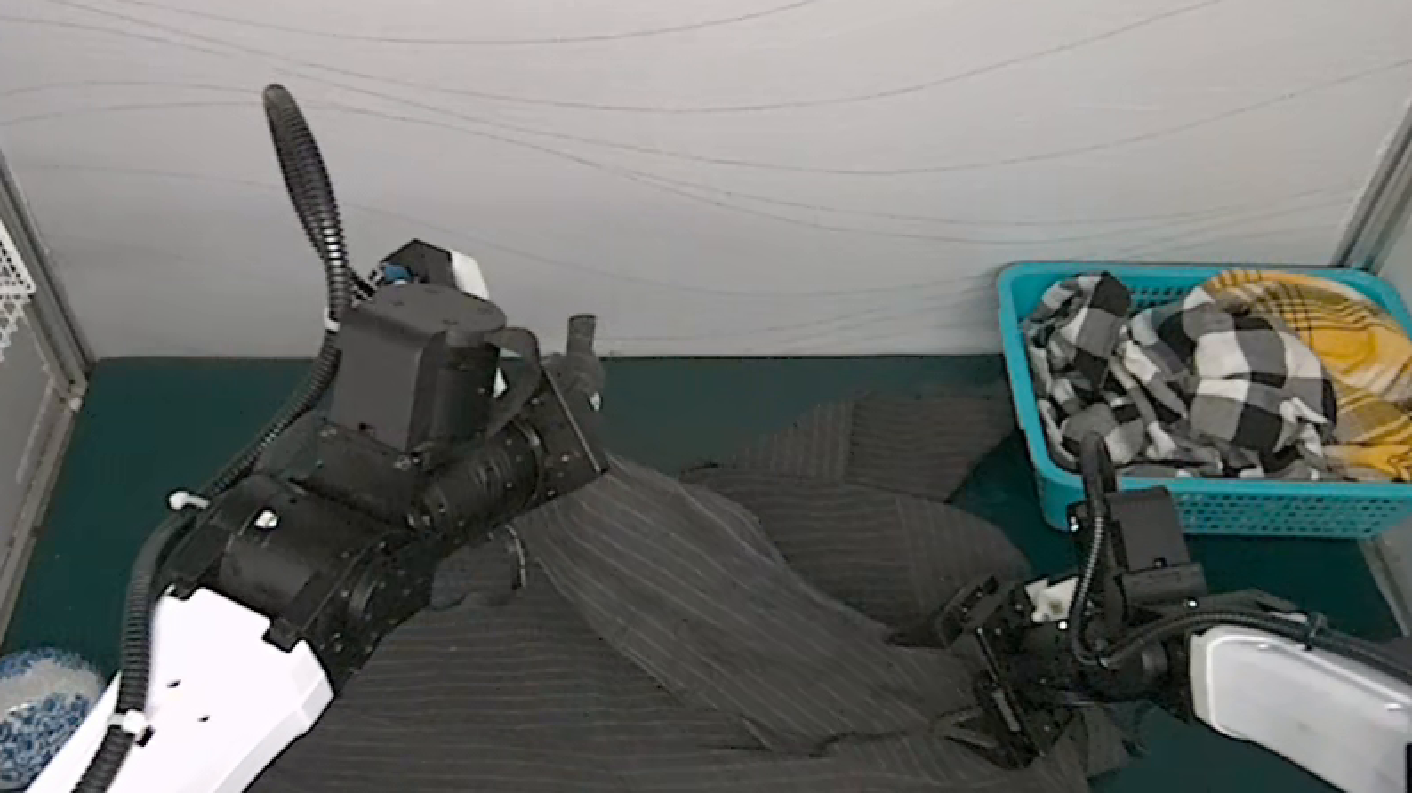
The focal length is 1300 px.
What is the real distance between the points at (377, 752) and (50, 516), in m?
0.396
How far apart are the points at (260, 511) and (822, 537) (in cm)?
65.7
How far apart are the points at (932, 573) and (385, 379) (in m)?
0.654
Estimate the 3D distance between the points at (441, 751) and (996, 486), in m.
0.529
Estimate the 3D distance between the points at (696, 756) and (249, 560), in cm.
51.5
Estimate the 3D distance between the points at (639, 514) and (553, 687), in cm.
26.3
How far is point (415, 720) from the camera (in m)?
0.978
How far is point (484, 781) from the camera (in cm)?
94.5
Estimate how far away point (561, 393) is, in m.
0.642
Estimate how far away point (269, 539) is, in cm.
50.6
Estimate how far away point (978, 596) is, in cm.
88.2
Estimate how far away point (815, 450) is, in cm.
116.7
